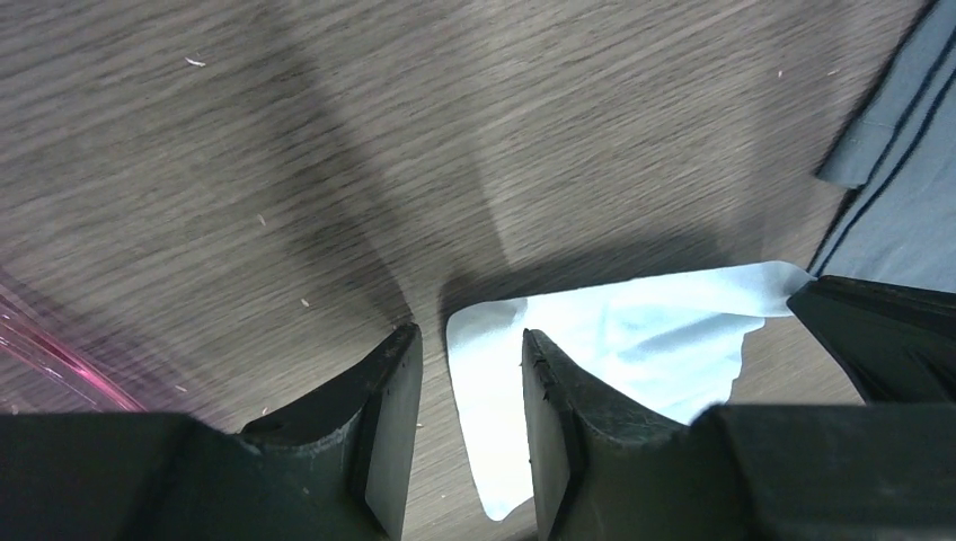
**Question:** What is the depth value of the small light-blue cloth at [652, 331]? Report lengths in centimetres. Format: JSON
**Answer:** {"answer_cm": 19.2}

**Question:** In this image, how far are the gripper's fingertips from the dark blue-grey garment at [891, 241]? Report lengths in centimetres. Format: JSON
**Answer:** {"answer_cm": 19.4}

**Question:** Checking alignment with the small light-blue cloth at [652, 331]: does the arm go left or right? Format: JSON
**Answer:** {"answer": "right"}

